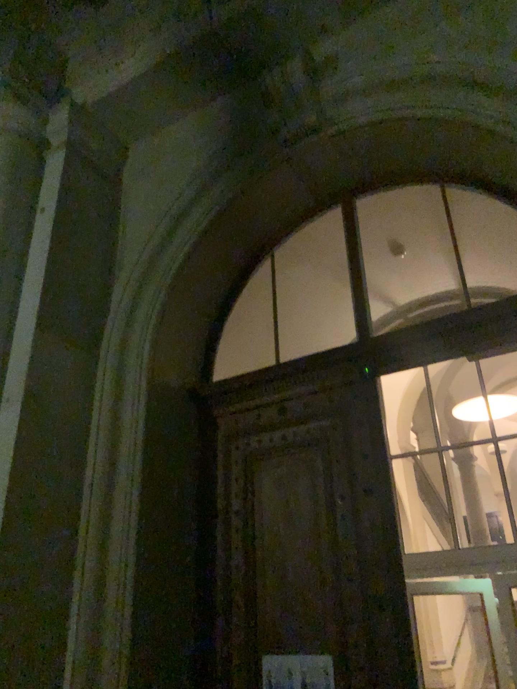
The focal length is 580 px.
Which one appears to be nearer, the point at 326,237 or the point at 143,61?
the point at 143,61

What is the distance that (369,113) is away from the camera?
3441 millimetres

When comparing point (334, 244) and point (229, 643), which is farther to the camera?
point (334, 244)

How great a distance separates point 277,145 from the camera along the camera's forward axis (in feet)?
12.3

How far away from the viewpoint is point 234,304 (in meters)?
4.65

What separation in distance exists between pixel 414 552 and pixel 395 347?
3.59ft

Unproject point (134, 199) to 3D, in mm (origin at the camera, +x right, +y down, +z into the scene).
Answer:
(-915, -1031, 4305)

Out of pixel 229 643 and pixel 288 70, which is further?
pixel 288 70

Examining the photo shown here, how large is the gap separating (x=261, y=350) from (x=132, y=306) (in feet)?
4.36

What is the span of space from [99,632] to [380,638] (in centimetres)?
142

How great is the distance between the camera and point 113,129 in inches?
171

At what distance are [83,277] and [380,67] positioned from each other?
230 centimetres

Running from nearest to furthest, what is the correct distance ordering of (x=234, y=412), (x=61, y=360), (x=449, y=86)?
(x=449, y=86) < (x=61, y=360) < (x=234, y=412)

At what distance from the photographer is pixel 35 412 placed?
332 cm

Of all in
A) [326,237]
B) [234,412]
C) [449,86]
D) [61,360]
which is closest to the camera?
[449,86]

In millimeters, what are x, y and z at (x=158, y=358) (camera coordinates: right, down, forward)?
(-645, 135, 3785)

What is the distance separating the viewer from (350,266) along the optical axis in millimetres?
3789

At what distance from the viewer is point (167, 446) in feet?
12.0

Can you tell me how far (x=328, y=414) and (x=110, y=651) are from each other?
5.63 feet

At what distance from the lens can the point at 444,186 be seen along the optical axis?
3.73 m

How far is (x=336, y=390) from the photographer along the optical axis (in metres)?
3.49

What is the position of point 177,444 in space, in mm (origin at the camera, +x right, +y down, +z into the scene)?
(-519, 696, 3764)

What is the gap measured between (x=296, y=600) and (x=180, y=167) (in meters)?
2.97
